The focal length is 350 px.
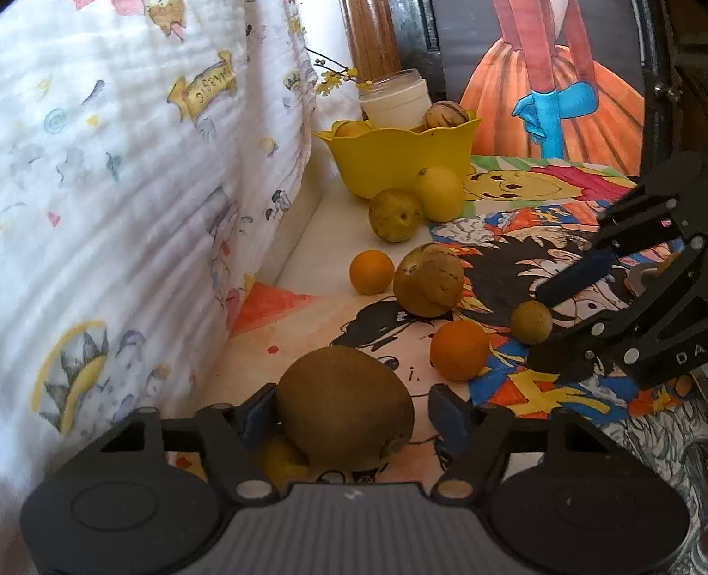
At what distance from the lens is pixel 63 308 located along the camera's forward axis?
0.065 metres

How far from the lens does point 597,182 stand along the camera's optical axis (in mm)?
413

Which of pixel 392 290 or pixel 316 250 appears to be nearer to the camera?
pixel 392 290

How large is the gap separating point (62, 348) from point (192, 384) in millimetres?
70

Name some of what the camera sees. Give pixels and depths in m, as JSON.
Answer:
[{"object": "orange", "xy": [459, 350], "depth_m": 0.166}, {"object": "small yellow fruit", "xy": [280, 460], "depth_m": 0.127}, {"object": "small tan fruit", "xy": [531, 322], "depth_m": 0.175}, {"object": "big brown kiwi", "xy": [345, 409], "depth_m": 0.111}]

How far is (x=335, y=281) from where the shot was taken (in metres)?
0.280

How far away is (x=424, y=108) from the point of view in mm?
343

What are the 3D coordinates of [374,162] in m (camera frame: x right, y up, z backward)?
(0.022, 0.137, -0.357)

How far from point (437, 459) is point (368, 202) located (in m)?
0.335

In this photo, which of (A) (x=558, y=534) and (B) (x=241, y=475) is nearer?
(A) (x=558, y=534)

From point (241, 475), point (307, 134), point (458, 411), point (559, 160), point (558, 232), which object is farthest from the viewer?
point (559, 160)

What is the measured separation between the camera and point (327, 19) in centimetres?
42.1

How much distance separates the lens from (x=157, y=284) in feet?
0.348

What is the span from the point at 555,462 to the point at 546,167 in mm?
550

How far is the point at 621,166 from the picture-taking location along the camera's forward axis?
684 millimetres

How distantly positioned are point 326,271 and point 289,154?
0.106 metres

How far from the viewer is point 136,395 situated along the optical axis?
0.089m

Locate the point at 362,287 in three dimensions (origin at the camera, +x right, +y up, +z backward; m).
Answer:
(0.006, 0.000, -0.249)
